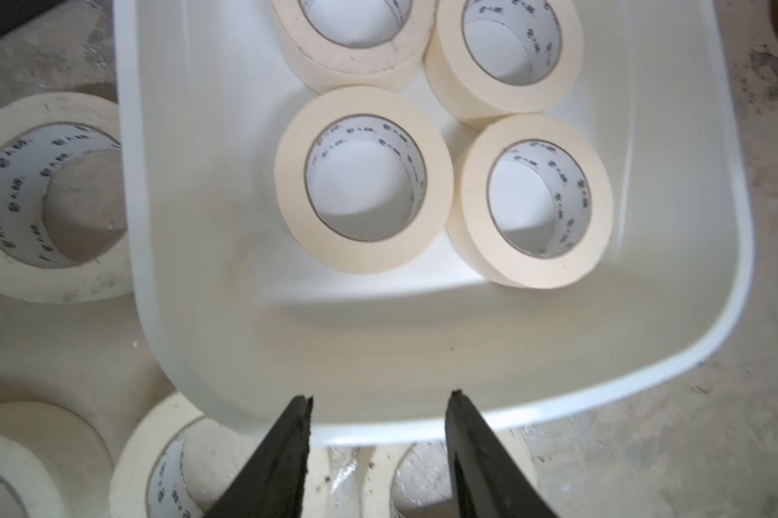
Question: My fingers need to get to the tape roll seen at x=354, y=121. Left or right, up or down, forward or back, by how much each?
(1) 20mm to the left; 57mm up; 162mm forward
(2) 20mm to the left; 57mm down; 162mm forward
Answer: 1

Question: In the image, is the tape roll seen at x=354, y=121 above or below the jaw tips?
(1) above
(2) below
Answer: 1

